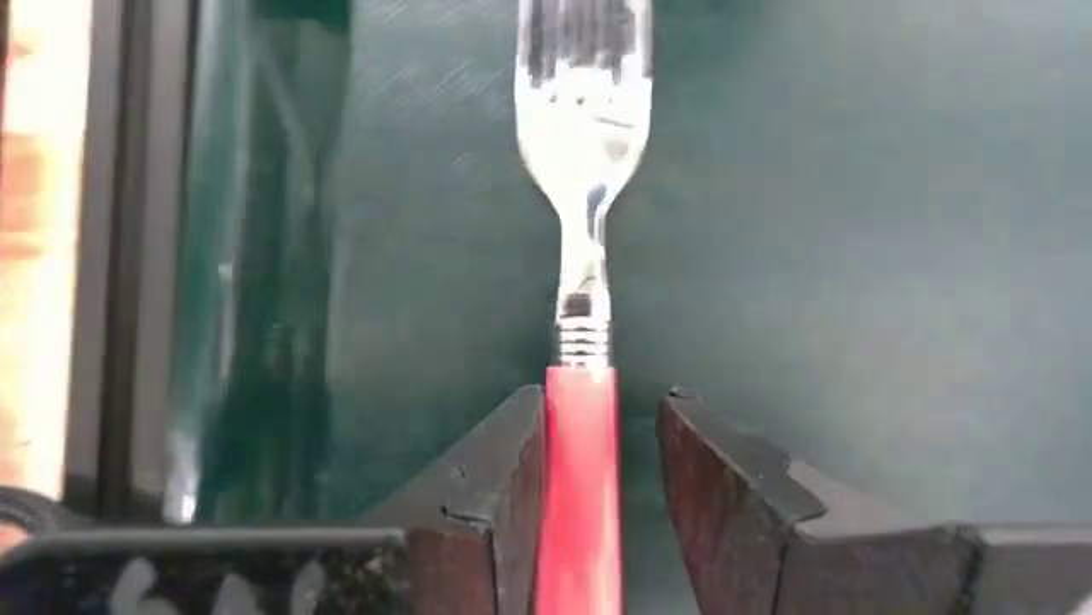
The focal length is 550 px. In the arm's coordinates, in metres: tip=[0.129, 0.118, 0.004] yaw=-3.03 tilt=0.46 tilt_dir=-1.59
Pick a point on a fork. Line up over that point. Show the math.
Fork: pixel (580, 257)
Going straight down, the gripper lands at: (601, 409)
Offset right in the picture ≈ -0.004 m
Offset up in the picture ≈ 0.031 m
Picture right, in the arm's axes = (cos(yaw), sin(yaw)) = (cos(-3.03), sin(-3.03)) = (-0.994, -0.111)
Picture up, in the arm's axes = (-sin(yaw), cos(yaw)) = (0.111, -0.994)
Move = offset right × picture right + offset up × picture up = -0.004 × (-0.994, -0.111) + 0.031 × (0.111, -0.994) = (0.007, -0.030) m
New position = tip + move = (0.129, 0.118) + (0.007, -0.030) = (0.136, 0.088) m
Distance to move = √(0.007² + (-0.030)²) = 0.031 m
Lined up before the move (within 0.02 m)? 0.031 ≥ 0.02, so no
